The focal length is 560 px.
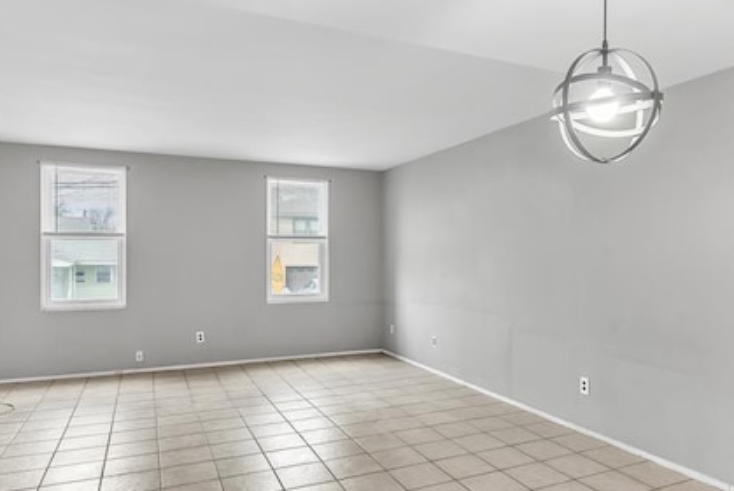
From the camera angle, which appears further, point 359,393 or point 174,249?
point 174,249

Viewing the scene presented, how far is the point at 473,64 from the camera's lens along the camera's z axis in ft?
11.0

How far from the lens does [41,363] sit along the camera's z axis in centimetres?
611

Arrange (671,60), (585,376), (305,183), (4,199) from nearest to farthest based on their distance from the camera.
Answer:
(671,60) < (585,376) < (4,199) < (305,183)

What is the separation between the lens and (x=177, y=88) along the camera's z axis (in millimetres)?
4021

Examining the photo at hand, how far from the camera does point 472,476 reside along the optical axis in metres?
3.27

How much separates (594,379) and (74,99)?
4.31m

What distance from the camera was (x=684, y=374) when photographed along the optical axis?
323cm

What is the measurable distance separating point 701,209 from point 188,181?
5319mm

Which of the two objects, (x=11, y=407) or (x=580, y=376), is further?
(x=11, y=407)

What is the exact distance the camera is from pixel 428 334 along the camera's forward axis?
20.7 ft

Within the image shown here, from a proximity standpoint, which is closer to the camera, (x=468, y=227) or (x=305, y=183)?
(x=468, y=227)

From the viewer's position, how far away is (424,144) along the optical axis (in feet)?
19.0

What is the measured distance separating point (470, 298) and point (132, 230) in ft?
12.4

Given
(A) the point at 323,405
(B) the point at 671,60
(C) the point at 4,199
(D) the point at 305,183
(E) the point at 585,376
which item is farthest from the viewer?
(D) the point at 305,183

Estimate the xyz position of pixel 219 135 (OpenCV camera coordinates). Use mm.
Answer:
(-1364, -1019, 5536)

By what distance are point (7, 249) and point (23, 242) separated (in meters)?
0.15

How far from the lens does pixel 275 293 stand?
23.1ft

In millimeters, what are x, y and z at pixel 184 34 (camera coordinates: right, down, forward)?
(-915, -1070, 3043)

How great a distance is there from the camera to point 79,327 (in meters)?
6.24

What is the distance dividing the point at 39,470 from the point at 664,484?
12.3 feet

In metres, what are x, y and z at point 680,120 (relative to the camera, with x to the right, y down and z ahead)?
(1.95, -0.77, 3.35)

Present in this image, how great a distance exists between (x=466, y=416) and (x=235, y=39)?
322cm
